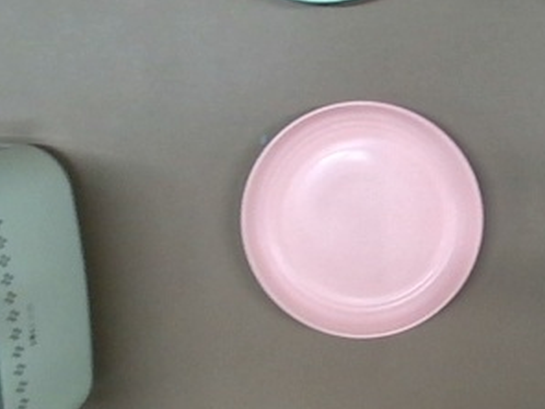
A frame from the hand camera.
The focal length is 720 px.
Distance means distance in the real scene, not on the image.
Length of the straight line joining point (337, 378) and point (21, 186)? ~30.8 centimetres.
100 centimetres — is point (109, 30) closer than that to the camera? Yes.
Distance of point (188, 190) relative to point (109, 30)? ~14.8 centimetres.
